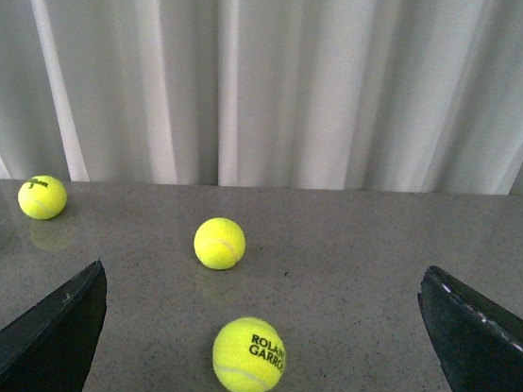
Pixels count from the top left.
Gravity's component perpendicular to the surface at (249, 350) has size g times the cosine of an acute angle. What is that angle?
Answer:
Approx. 25 deg.
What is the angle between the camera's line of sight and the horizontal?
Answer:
Approx. 31 deg.
